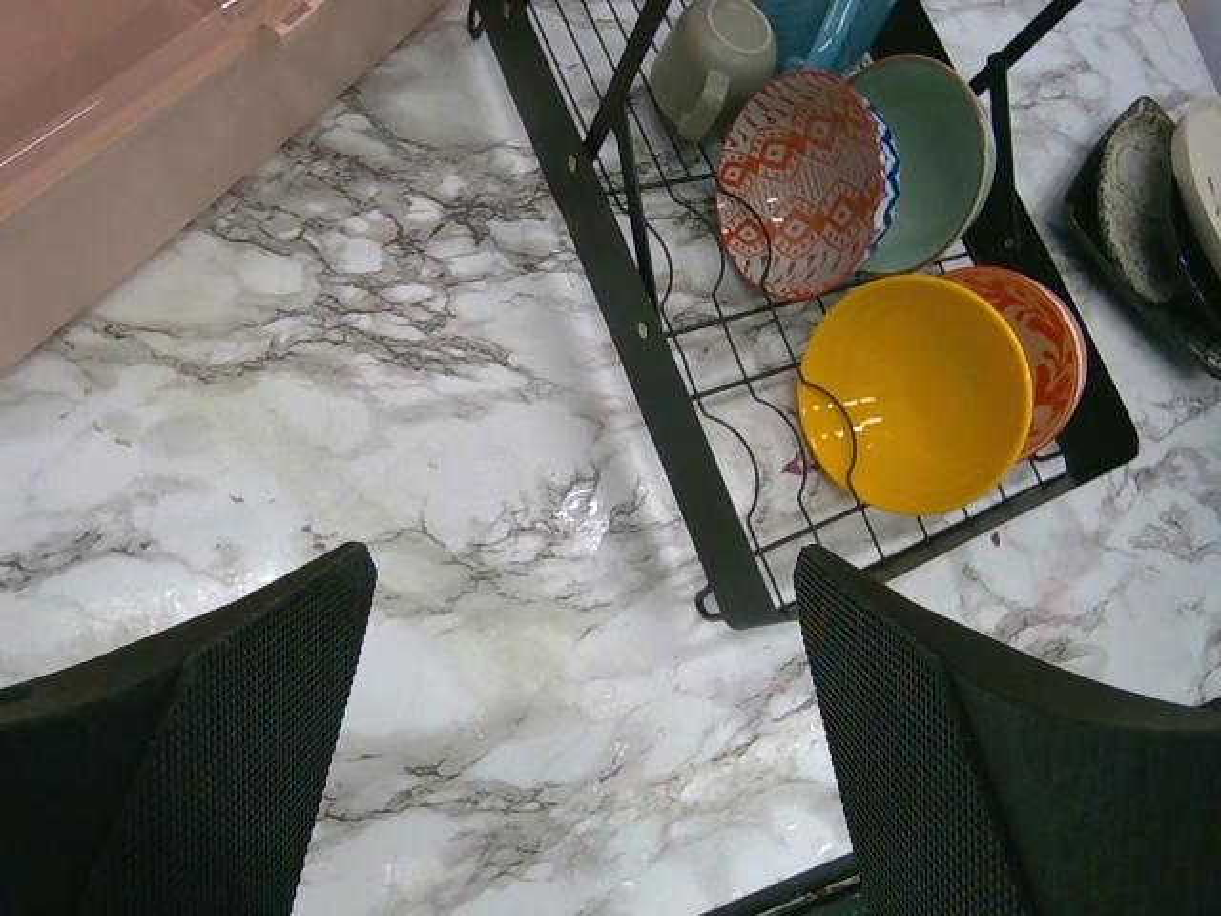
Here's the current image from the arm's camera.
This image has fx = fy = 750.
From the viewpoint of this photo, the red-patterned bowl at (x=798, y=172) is 437 millimeters away.
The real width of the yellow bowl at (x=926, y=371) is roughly 124 millimeters.
